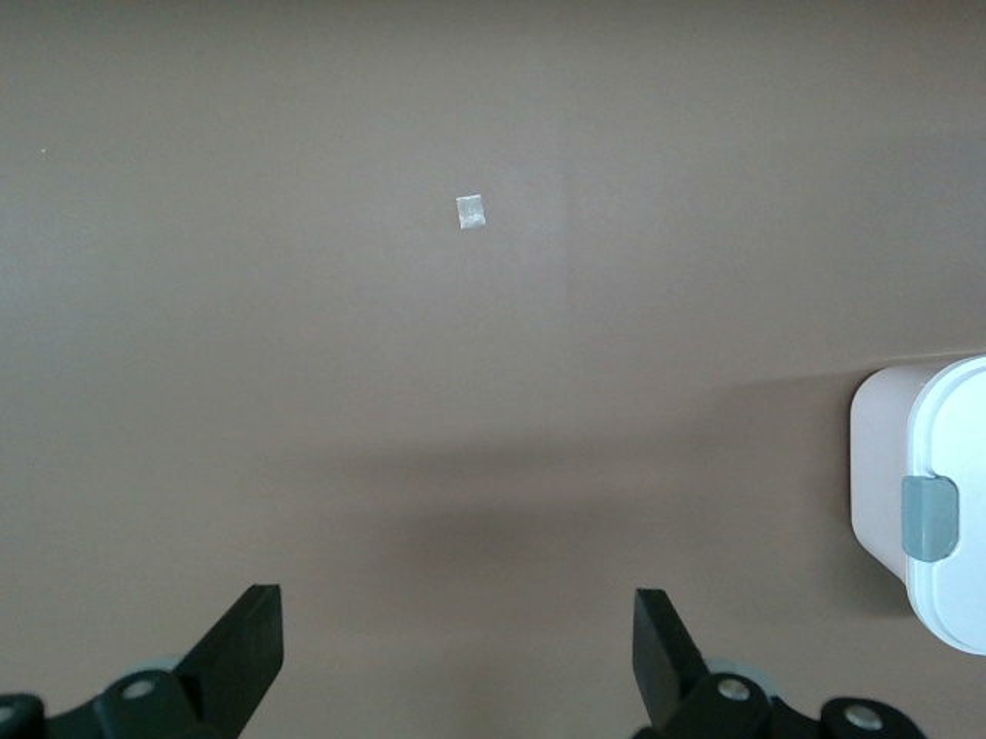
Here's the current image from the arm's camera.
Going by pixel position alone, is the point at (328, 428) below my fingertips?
no
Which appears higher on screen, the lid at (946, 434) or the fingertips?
the lid at (946, 434)
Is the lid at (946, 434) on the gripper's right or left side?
right
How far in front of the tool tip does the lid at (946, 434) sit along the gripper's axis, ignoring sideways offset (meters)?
0.274 meters
